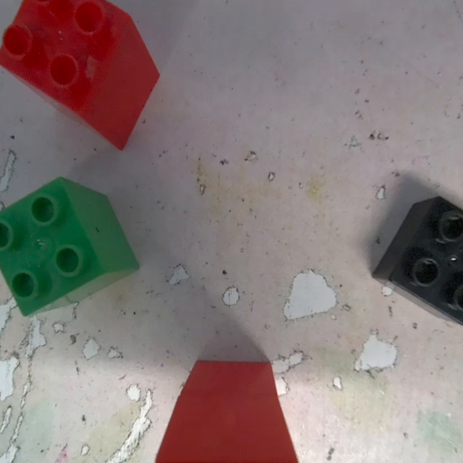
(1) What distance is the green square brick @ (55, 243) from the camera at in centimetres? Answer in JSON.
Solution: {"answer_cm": 11.8}
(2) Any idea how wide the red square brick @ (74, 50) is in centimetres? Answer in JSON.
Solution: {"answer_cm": 3.2}
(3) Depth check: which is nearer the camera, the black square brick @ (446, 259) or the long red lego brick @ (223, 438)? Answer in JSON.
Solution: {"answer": "long red lego brick"}
